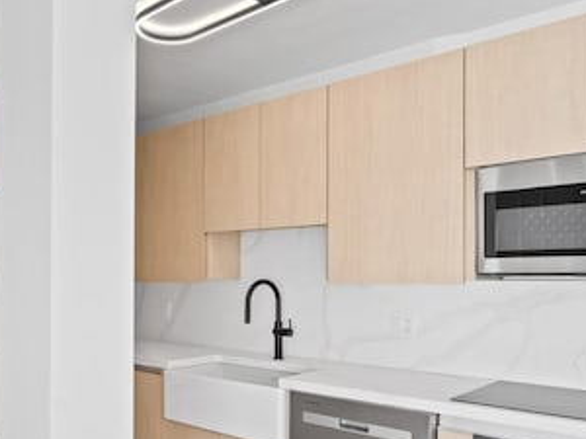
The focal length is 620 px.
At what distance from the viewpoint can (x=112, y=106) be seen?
1.46 meters

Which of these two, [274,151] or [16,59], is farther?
[274,151]

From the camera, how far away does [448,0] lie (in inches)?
99.9

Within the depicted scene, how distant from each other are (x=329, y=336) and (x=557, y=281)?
109 cm

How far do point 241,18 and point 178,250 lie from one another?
1494 millimetres

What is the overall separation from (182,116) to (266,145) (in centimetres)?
105

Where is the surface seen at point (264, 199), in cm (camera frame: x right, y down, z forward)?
(-15, -9, 315)

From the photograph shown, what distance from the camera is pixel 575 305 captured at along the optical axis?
258cm

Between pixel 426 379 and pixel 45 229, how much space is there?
1.89 m

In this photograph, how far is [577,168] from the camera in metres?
2.40

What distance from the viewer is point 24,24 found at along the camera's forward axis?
1413 millimetres

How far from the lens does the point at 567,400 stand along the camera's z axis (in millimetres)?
2310

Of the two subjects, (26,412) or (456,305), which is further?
(456,305)

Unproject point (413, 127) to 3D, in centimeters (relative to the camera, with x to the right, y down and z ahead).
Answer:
(47, -37, 272)

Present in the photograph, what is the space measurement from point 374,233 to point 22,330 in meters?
1.75

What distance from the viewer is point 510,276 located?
2473 mm

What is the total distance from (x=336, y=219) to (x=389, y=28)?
824 millimetres

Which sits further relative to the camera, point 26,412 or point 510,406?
point 510,406

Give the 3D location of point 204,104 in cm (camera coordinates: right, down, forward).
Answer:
(-55, -69, 380)

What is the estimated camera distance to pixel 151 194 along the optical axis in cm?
371

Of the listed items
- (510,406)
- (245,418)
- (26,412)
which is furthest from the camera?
(245,418)

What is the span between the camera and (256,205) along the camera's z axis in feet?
10.4

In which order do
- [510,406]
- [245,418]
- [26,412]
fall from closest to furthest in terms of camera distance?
[26,412] → [510,406] → [245,418]
